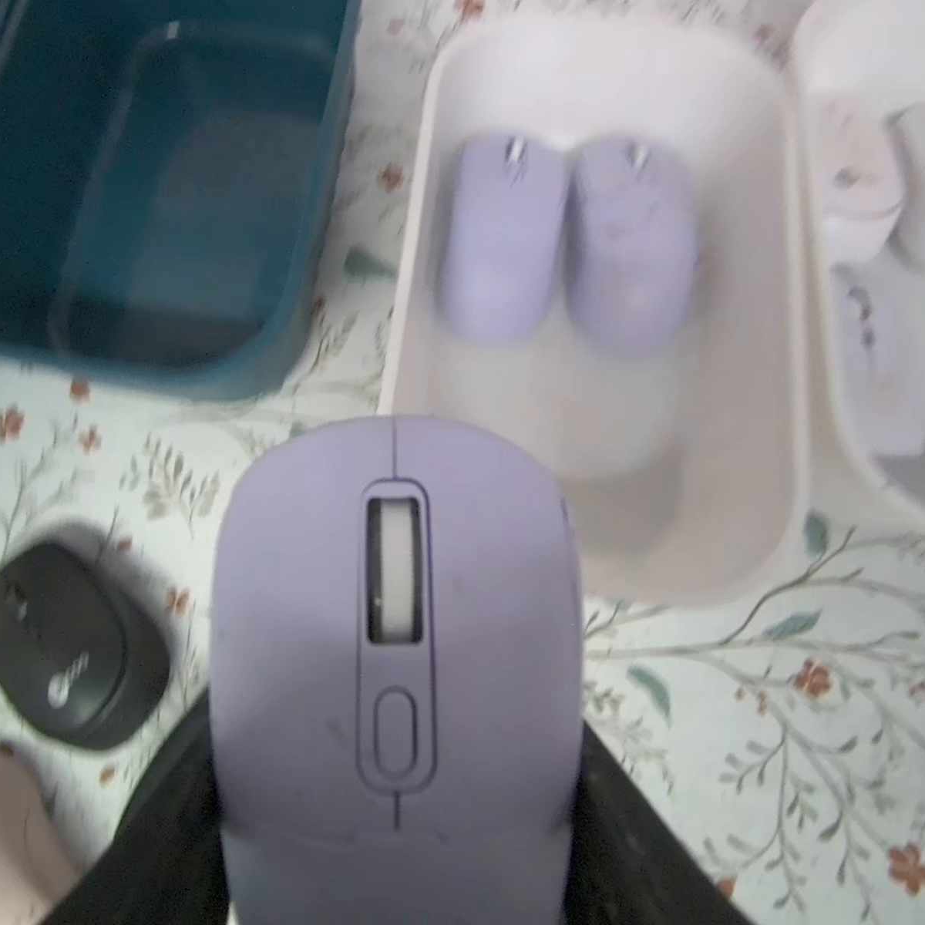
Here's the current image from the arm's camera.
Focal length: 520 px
**Order the black mouse at pixel (76,657) and the white storage box at pixel (673,438) by distance to the camera: which is closest?**
the black mouse

**How much length does the purple mouse at pixel (631,239) have? Report lengths in cm. Roughly is fine. Say it as you would aloud.**
eleven centimetres

**How far back from the lens is the purple mouse at pixel (631,239)? Report lengths in cm. Roughly is fine. Say it as you would aloud.**
twenty-six centimetres

